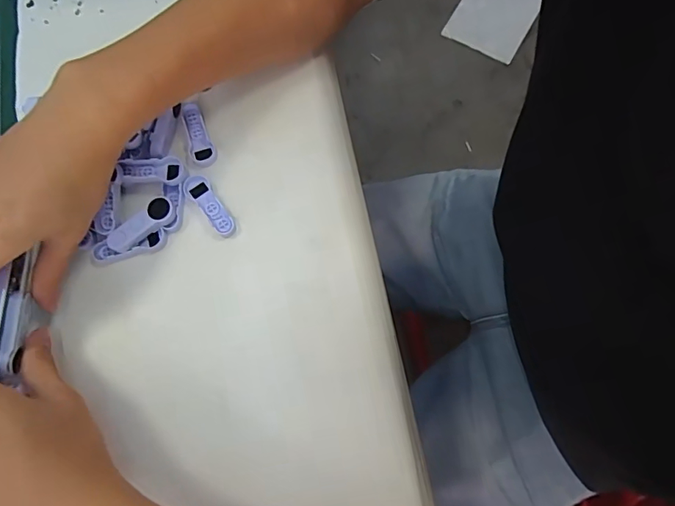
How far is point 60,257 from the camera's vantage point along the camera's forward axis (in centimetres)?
26.9

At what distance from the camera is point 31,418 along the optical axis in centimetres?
21.6

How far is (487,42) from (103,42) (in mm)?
1071

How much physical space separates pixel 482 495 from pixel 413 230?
26.6cm

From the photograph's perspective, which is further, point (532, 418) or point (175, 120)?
point (532, 418)

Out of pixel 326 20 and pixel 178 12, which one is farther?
pixel 326 20

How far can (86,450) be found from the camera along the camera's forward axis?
0.729 ft

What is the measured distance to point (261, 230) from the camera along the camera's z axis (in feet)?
1.046

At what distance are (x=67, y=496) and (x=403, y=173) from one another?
3.288 feet

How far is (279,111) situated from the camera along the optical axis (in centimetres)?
34.2

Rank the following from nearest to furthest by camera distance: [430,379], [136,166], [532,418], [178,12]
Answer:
[178,12], [136,166], [532,418], [430,379]

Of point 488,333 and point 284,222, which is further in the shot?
point 488,333

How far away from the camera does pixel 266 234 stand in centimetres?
31.8

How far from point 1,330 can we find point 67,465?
9.4 cm

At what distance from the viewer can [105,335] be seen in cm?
29.6

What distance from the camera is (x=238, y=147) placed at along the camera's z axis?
0.335m

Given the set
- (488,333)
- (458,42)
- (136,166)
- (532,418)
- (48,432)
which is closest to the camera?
(48,432)

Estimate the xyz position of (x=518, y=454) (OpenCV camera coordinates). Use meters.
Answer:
(0.163, 0.183, 0.435)

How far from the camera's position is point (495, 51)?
1217mm

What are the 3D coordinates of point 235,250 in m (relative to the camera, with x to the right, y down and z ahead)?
(-0.072, -0.002, 0.314)

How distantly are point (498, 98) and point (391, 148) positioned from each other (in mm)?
284

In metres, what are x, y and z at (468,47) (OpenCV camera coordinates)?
(0.331, -0.528, 1.200)

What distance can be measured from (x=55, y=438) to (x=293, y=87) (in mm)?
278
